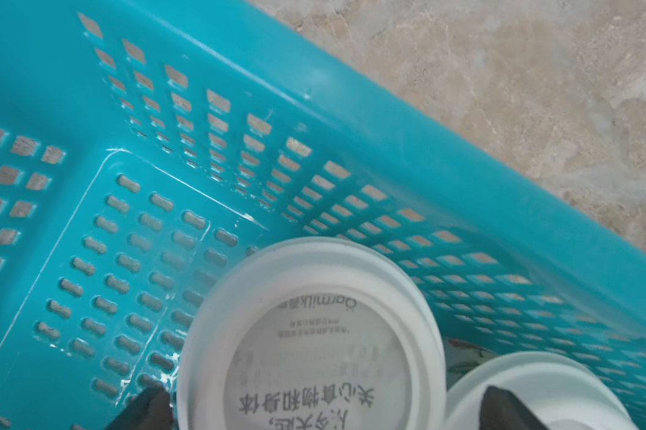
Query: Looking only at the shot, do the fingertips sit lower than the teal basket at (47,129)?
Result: yes
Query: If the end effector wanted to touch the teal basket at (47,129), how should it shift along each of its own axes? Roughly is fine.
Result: 104 mm to the left; 32 mm up; 79 mm forward
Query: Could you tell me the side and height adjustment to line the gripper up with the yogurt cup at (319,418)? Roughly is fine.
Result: 2 mm to the left; 11 mm down
